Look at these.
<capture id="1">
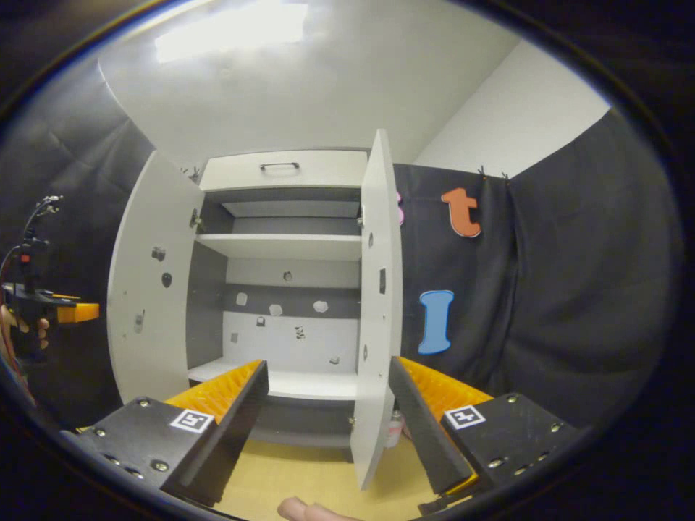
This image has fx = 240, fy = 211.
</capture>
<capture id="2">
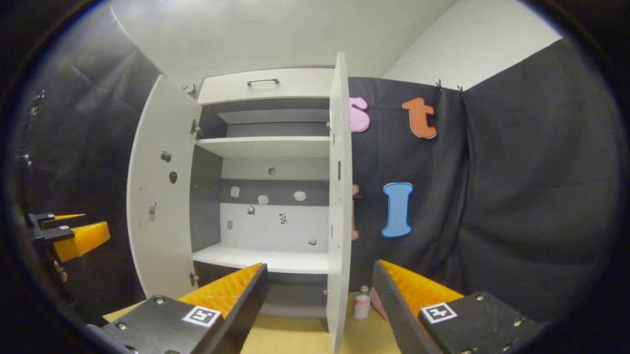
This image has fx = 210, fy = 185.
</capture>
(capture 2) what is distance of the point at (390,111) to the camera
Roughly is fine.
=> Roughly 96 centimetres from the viewpoint.
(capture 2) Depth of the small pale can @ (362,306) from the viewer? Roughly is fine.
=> I'd estimate 61 centimetres.
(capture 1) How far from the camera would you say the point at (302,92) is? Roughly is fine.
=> It's about 144 centimetres away.
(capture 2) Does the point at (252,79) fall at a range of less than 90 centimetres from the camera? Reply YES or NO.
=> YES
